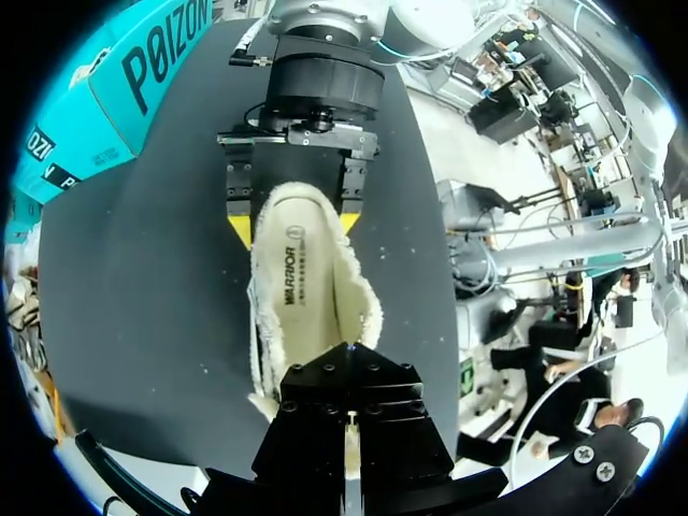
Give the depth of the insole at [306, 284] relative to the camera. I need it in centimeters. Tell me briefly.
Maybe 19.6 centimetres.
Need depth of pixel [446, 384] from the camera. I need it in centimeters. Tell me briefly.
About 28.4 centimetres.
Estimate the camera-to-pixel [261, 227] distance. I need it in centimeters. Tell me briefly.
18.0 centimetres.
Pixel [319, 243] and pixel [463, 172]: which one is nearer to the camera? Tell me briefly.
It's pixel [319, 243].
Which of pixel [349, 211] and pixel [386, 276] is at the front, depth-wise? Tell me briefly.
Closer: pixel [349, 211]
